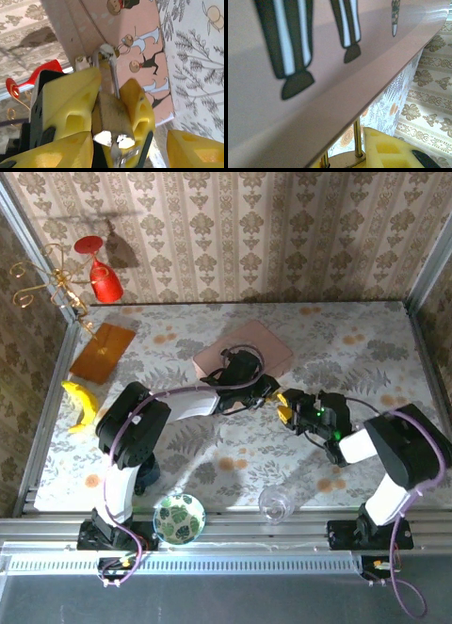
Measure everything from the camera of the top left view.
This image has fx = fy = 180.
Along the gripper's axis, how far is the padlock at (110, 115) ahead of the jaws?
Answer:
Looks like 1.1 cm.
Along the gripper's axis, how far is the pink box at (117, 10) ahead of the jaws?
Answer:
Looks like 7.7 cm.
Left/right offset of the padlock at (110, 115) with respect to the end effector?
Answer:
1.1 cm to the left or so.
